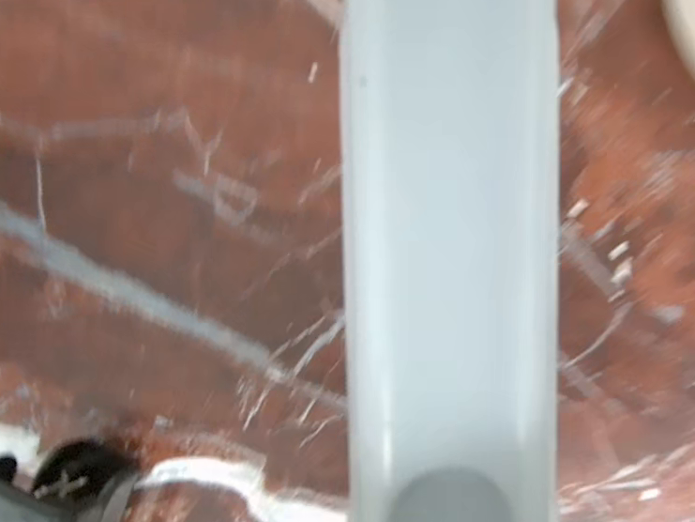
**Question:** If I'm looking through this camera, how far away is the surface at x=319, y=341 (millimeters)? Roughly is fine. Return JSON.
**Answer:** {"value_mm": 180}

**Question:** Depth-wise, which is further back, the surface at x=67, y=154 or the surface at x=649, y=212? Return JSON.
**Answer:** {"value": "surface at x=67, y=154"}

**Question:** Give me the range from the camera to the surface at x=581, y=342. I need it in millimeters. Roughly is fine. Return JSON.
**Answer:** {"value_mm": 164}

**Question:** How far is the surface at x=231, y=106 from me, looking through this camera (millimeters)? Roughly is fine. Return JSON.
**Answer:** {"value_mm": 189}

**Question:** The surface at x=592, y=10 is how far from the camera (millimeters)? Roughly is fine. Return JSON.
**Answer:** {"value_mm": 168}

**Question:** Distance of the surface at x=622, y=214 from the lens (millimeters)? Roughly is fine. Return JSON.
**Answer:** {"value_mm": 164}

